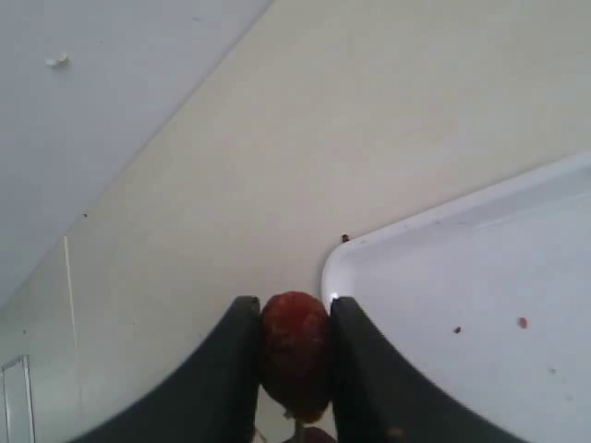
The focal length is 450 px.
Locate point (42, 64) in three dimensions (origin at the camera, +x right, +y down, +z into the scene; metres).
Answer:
(-0.211, -0.117, 0.384)

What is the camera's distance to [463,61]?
0.769 ft

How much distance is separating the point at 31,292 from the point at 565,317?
1.107 meters

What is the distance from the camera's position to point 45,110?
449 mm

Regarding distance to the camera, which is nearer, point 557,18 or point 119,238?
point 557,18

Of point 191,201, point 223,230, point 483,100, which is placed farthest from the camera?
point 191,201

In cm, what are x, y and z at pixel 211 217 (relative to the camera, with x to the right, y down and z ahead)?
(-7.8, 1.3, 42.8)

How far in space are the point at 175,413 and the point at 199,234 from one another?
0.385m

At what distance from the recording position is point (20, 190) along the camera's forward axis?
0.617 m

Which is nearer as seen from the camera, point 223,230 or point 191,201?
point 223,230

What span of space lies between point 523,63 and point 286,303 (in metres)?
0.171

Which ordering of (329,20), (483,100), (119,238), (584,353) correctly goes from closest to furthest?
(584,353), (483,100), (329,20), (119,238)

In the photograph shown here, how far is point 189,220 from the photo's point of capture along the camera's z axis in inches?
18.12

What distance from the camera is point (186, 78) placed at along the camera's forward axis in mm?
438

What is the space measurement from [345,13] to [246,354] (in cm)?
26.3

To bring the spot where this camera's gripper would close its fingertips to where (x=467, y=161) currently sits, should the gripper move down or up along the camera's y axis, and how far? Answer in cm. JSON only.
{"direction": "up", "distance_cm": 5.3}

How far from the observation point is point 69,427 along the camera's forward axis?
0.800 meters

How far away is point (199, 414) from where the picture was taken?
0.067 m

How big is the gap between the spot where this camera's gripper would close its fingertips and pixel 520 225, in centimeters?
13.7

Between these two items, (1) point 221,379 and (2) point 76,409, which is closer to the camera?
(1) point 221,379

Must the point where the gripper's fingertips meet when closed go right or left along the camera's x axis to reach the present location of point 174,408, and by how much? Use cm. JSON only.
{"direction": "left", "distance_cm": 1.7}

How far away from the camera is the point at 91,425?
70.2cm

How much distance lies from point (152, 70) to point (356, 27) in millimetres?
207

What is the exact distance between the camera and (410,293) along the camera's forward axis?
0.253 metres

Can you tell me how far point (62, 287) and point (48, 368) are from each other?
20.6 centimetres

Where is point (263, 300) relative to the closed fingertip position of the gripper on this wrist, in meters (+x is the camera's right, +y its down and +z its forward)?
(-0.024, 0.045, 0.243)

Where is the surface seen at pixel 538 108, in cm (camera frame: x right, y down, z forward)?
(10.9, -4.3, 20.6)
